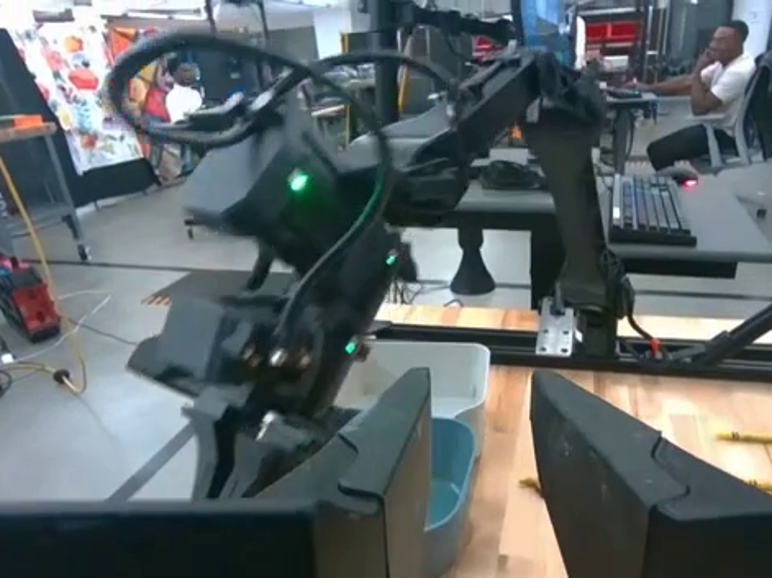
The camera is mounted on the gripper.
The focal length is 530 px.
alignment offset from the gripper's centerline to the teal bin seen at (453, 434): right 8 millimetres, down 256 millimetres
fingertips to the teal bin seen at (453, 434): 442 millimetres
